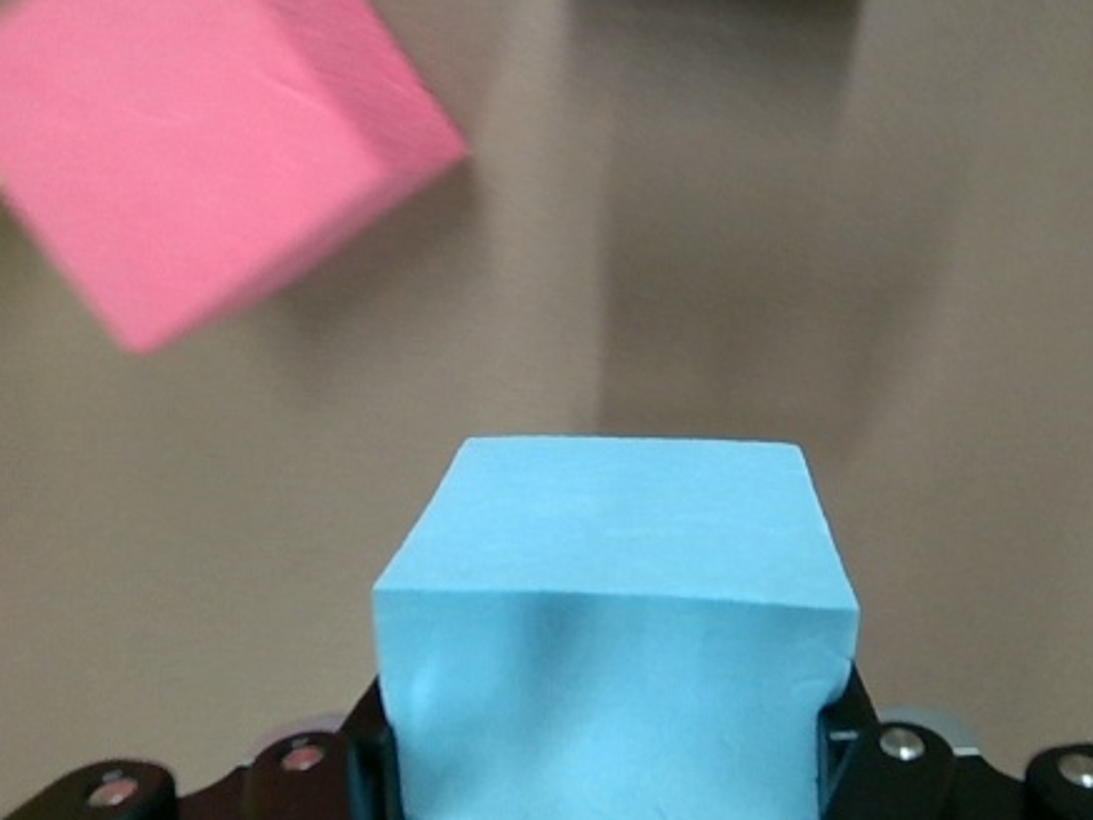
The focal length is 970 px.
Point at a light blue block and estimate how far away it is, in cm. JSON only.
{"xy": [619, 621], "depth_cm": 11.3}
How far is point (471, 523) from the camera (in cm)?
12.9
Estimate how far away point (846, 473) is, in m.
0.234
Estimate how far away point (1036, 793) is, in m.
0.105
